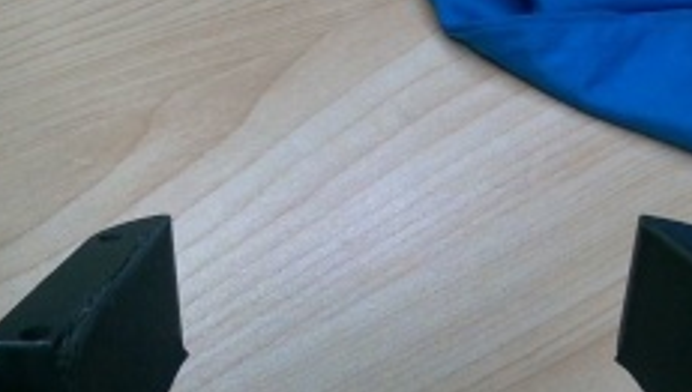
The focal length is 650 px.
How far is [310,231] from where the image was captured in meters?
0.169

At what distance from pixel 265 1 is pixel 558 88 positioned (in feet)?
0.320

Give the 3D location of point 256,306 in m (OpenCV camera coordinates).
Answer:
(-0.022, 0.027, 0.157)

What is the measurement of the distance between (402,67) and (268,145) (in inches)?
1.96

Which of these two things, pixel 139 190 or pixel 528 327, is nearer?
pixel 528 327

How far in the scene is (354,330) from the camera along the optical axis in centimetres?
15.3

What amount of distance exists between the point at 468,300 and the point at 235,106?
88 mm

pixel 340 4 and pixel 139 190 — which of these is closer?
pixel 139 190

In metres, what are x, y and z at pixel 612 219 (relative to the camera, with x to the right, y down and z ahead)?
(0.071, 0.007, 0.173)

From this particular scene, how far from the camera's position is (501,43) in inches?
7.79

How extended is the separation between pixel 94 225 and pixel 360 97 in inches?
3.28

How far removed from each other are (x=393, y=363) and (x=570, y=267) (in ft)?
0.173

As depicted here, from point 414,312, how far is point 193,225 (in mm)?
61

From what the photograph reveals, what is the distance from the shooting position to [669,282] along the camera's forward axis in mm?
90

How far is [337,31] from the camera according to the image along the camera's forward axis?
0.212 m

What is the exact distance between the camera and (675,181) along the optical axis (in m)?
0.180

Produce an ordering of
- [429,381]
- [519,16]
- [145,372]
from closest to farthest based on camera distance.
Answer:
[145,372] < [429,381] < [519,16]

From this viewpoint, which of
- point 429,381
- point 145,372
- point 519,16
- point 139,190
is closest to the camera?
point 145,372

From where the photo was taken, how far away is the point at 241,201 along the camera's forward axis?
174 mm

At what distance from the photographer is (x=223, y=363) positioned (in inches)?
5.84

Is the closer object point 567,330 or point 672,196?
point 567,330

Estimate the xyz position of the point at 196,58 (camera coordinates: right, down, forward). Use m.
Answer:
(-0.046, -0.042, 0.204)

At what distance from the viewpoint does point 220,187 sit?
0.177 m
